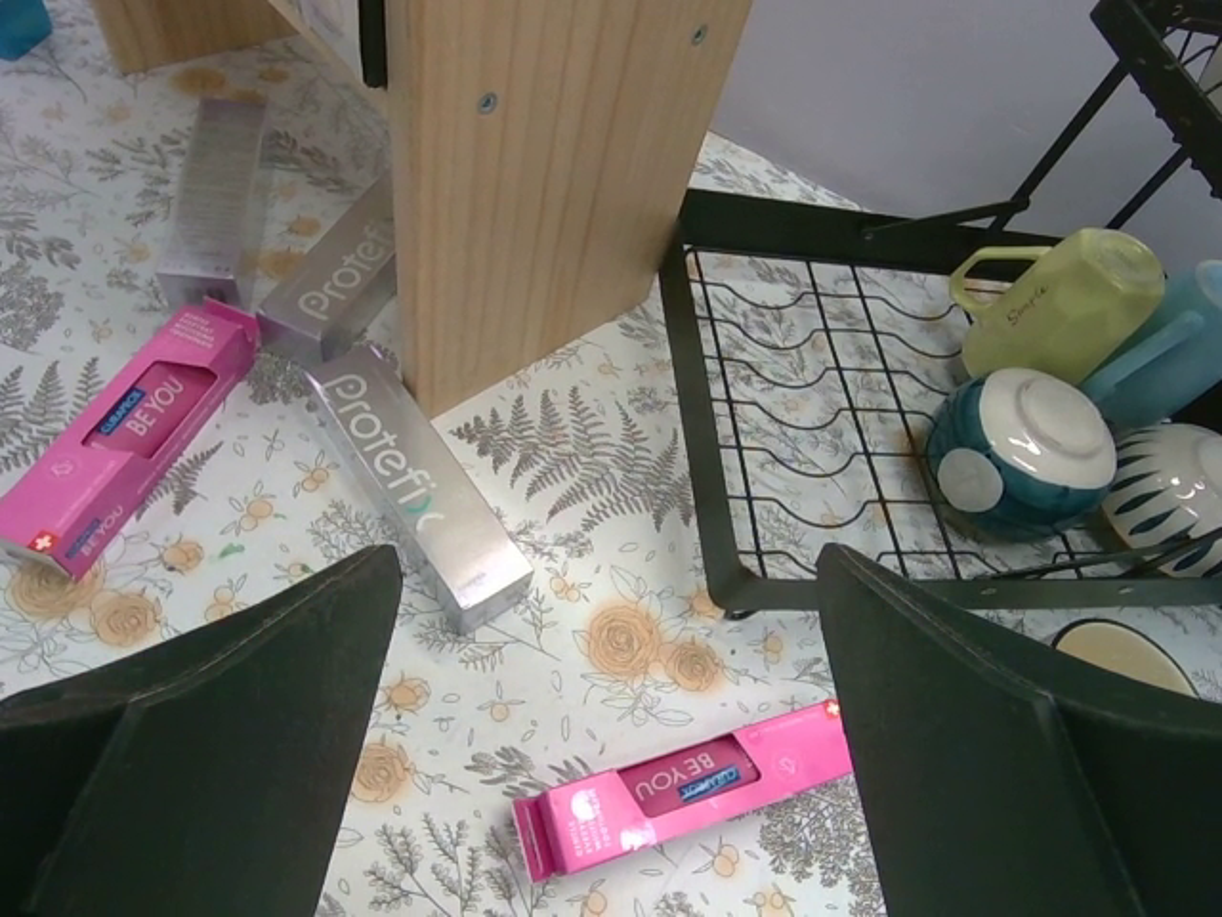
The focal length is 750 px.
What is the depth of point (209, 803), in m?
0.08
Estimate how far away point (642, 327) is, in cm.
53.6
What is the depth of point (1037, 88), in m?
0.55
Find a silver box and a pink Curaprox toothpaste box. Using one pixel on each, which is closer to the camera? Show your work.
Silver box: pixel (379, 428), depth ≈ 40.9 cm
Pink Curaprox toothpaste box: pixel (69, 505), depth ≈ 35.8 cm
Compare the depths: 35.8 < 40.9
Closer to the camera: pink Curaprox toothpaste box
